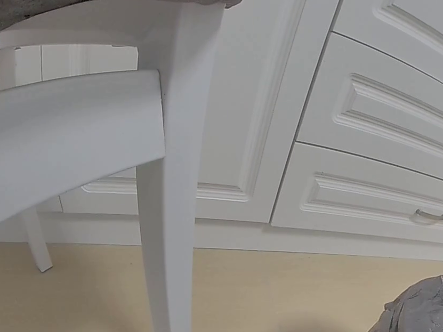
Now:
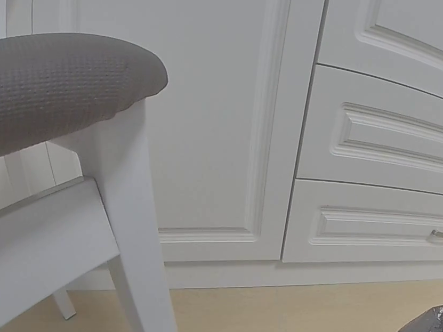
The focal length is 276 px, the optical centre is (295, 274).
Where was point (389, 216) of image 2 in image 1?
[379, 191]
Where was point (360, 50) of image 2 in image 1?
[374, 26]
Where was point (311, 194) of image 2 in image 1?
[308, 159]
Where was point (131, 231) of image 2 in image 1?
[180, 136]
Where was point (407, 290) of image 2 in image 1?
[387, 266]
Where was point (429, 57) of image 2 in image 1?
[437, 43]
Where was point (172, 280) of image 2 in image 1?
hidden
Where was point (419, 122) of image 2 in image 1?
[418, 103]
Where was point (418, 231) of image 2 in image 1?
[403, 209]
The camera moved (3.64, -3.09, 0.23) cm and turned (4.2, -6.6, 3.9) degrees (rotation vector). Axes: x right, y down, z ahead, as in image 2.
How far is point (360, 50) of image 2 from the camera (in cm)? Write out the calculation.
Same point in image 1: (374, 26)
Lens distortion: too large to triangulate
Estimated depth ≈ 32.6 cm
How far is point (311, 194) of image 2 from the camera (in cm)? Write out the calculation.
Same point in image 1: (308, 159)
Lens distortion: too large to triangulate
Estimated depth ≈ 47.6 cm
